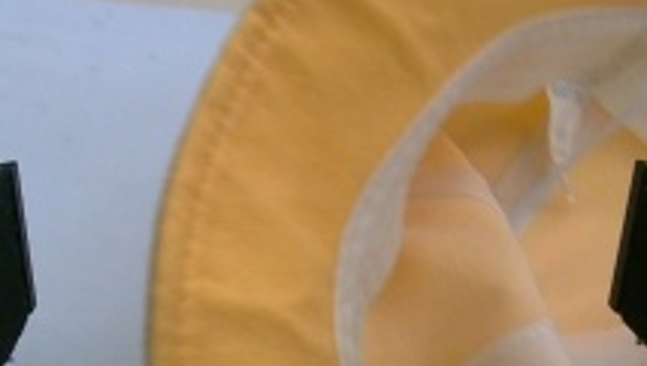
range to pixel (521, 43) (centimeters)	15.2
viewer distance to the yellow cloth bucket hat located at (458, 77) (centimeters)	13.3
pixel (204, 65) / the yellow cloth bucket hat located at (458, 77) distance (centimeters)	16.0
pixel (627, 294) z distance from camera (centimeters)	10.1
